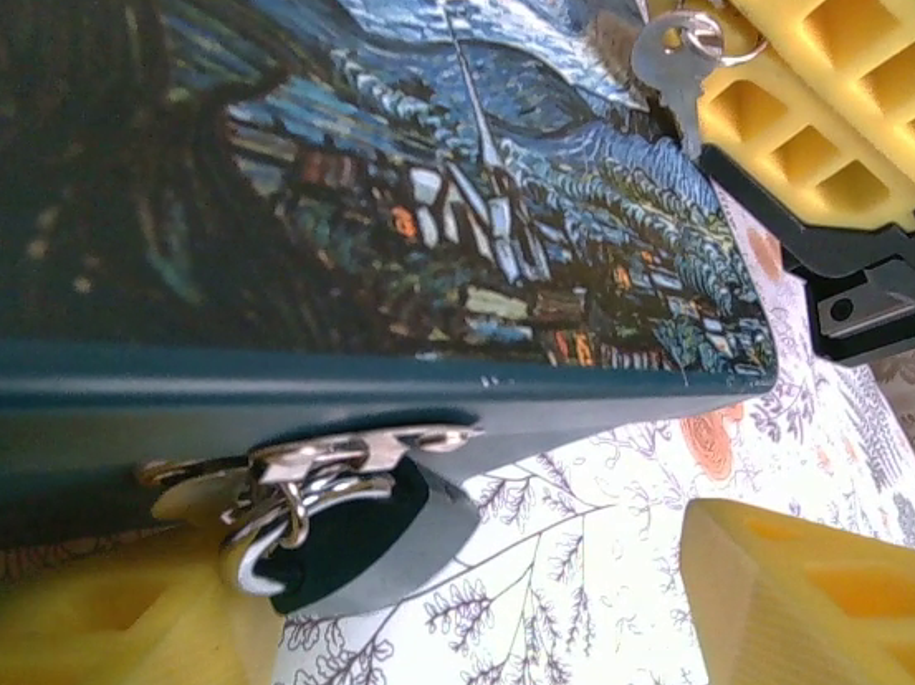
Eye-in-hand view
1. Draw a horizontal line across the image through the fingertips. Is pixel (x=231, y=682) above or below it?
Below.
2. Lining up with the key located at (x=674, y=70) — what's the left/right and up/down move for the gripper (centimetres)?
Right: 3.1 cm / up: 5.9 cm.
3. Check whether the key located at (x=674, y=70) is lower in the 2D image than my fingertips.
No.
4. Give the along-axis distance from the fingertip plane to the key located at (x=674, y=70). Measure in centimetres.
4.2 cm.
